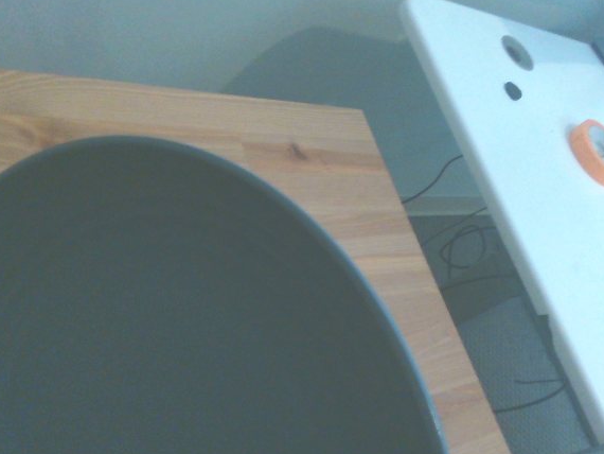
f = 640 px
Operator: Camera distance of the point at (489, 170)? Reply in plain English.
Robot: Maybe 78 cm.
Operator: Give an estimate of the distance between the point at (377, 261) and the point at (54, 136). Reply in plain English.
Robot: 31 cm or so.
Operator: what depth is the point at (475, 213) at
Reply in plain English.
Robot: Depth: 195 cm.
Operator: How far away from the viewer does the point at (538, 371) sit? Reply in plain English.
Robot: It's about 189 cm away.
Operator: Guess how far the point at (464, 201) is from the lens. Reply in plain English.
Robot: Somewhere near 192 cm.
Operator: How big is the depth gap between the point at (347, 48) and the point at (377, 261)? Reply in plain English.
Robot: Roughly 49 cm farther from the camera.
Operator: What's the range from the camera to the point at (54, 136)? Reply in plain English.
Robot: About 49 cm.
